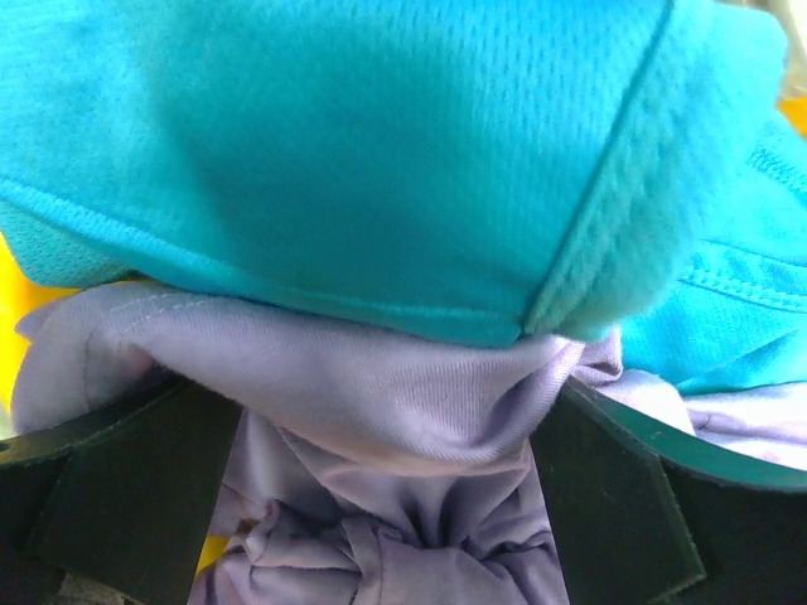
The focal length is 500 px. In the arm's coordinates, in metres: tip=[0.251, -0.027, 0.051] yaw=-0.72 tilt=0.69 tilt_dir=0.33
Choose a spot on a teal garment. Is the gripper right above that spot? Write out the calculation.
Teal garment: at (380, 153)
Where the gripper would land: (382, 364)
Error right in the image ≈ -0.018 m
Error up in the image ≈ 0.060 m
Image right, in the arm's axes = (cos(yaw), sin(yaw)) = (cos(-0.72), sin(-0.72)) = (0.752, -0.659)
Image up, in the arm's axes = (-sin(yaw), cos(yaw)) = (0.659, 0.752)
Move = error right * image right + error up * image up = -0.018 * (0.752, -0.659) + 0.060 * (0.659, 0.752) = (0.026, 0.057) m
Goal = tip + move = (0.251, -0.027) + (0.026, 0.057) = (0.277, 0.030) m
Distance to move = sqrt(0.026^2 + 0.057^2) = 0.063 m
Lined up (within 0.02 m)? 0.063 >= 0.02, so no
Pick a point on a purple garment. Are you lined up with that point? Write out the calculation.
Purple garment: at (380, 415)
Where the gripper would land: (382, 364)
Error right in the image ≈ -0.018 m
Error up in the image ≈ 0.012 m, ignoring height (the point only appears below the landing spot because of the viewpoint)
Image right, in the arm's axes = (cos(yaw), sin(yaw)) = (cos(-0.72), sin(-0.72)) = (0.752, -0.659)
Image up, in the arm's axes = (-sin(yaw), cos(yaw)) = (0.659, 0.752)
Move = error right * image right + error up * image up = -0.018 * (0.752, -0.659) + 0.012 * (0.659, 0.752) = (-0.006, 0.021) m
Goal = tip + move = (0.251, -0.027) + (-0.006, 0.021) = (0.245, -0.006) m
Distance to move = sqrt((-0.006)^2 + 0.021^2) = 0.022 m
Lined up (within 0.02 m)? 0.022 >= 0.02, so no
